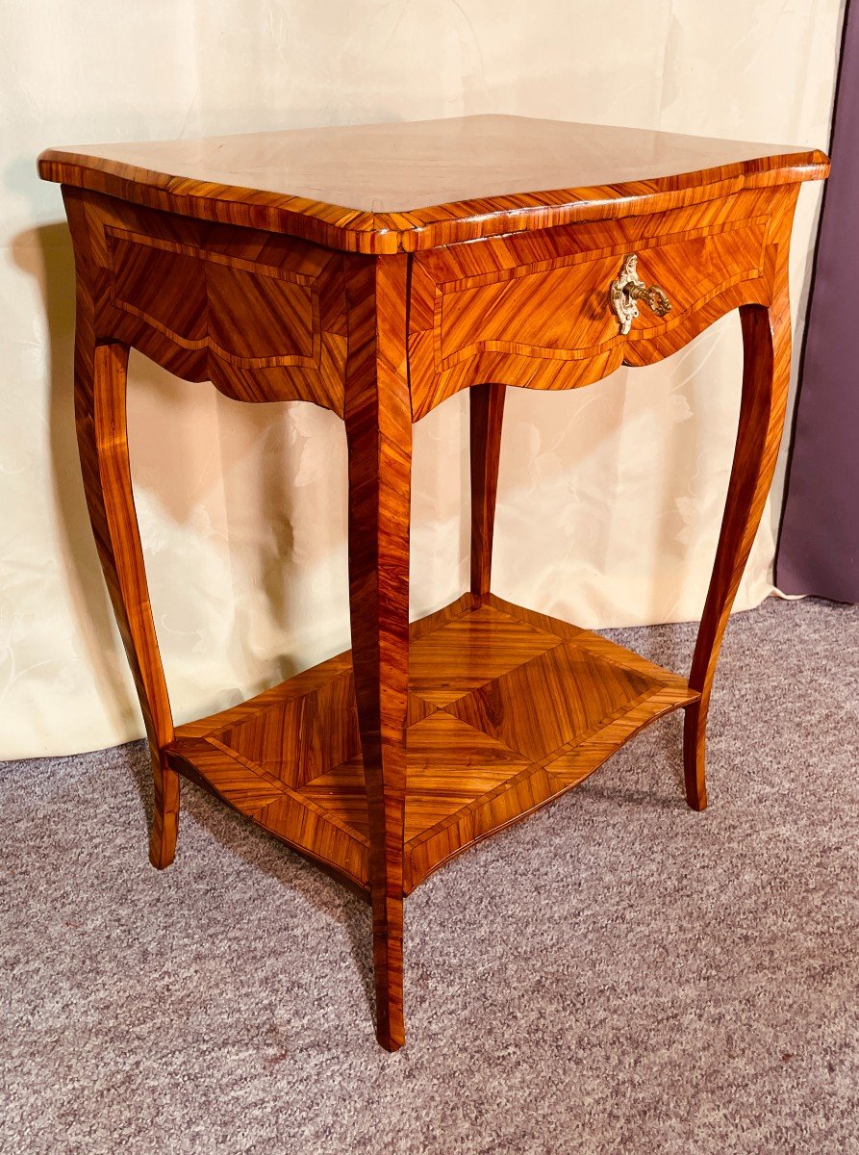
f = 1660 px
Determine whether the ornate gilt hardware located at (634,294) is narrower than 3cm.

No.

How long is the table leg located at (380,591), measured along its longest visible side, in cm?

63.3

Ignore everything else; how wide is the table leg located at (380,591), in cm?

4.2

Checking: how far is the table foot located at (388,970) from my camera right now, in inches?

59.8

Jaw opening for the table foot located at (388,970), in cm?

2.5

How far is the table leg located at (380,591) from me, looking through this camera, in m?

1.342

